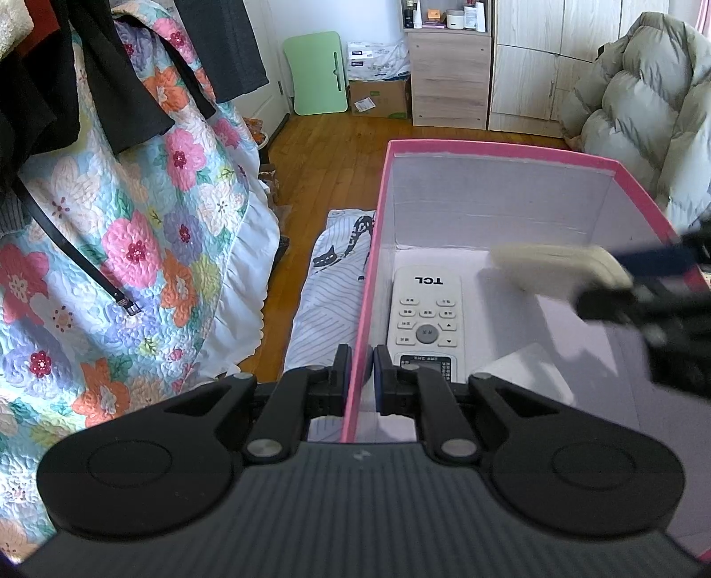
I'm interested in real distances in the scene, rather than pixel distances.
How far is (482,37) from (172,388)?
1989mm

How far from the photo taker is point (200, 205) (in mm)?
820

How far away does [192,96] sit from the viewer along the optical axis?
714 millimetres

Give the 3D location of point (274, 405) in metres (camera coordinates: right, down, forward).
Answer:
(-0.021, 0.032, 0.075)

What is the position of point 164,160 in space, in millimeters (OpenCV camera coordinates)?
(-480, -280, 687)

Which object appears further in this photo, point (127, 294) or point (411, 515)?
point (127, 294)

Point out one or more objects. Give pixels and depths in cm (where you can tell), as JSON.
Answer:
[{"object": "white card", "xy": [529, 371]}, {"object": "white TCL remote", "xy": [425, 318], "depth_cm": 23.3}, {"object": "floral quilt", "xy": [133, 231], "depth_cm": 52.6}, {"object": "pink box", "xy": [497, 149], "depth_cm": 22.2}, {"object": "wooden cabinet", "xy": [449, 75], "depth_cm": 152.8}, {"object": "grey puffy coat", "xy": [639, 106]}]

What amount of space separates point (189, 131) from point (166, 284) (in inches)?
16.15

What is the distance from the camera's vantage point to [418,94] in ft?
5.447

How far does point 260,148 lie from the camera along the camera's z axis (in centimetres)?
136.3

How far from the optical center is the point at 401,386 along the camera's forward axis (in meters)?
0.098

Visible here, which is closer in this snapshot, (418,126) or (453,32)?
(453,32)

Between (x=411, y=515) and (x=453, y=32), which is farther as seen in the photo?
(x=453, y=32)

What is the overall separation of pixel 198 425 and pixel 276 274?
3.777 feet

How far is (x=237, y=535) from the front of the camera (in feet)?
0.115

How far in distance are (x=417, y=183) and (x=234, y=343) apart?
32.87 inches

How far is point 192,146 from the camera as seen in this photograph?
0.757 metres

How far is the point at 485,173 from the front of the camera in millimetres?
237
